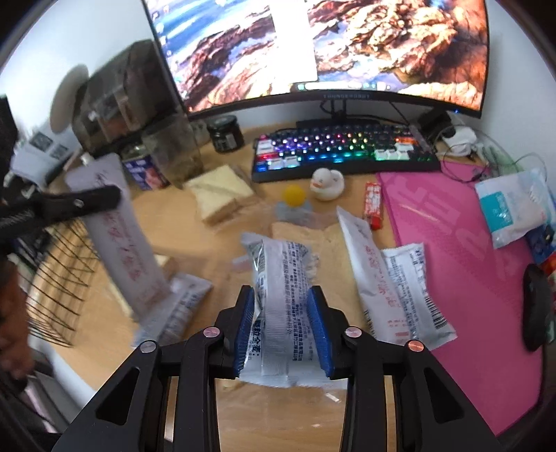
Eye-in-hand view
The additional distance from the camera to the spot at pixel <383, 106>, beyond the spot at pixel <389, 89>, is 0.145 m.
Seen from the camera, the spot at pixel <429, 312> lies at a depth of 0.134 m.
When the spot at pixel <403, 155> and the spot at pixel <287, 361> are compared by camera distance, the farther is the spot at pixel <403, 155>.
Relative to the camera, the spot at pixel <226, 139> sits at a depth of 0.386 m.
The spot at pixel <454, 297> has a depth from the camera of 0.160 m.
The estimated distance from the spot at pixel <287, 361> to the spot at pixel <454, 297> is 0.193 m.
